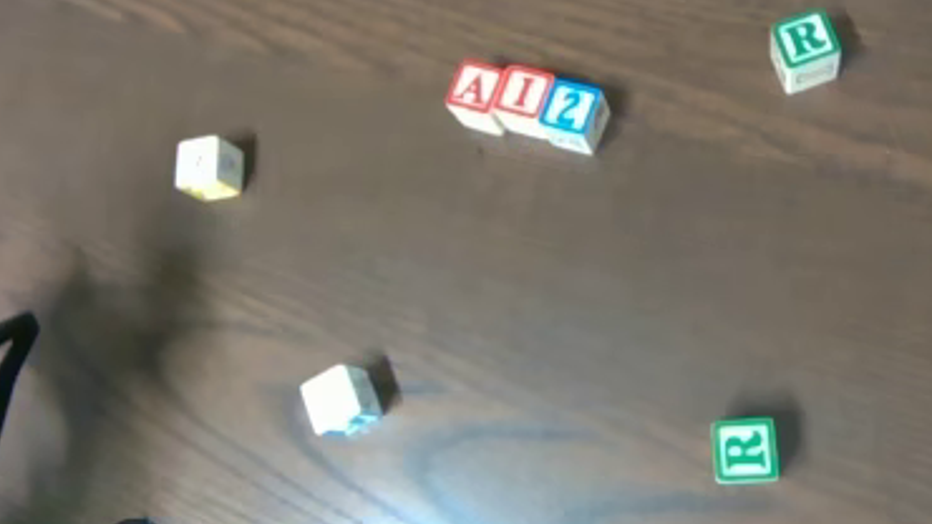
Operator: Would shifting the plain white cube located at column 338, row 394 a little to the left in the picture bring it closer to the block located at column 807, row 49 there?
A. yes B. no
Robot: B.
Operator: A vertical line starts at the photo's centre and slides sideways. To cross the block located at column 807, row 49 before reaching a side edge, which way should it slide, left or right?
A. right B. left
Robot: A.
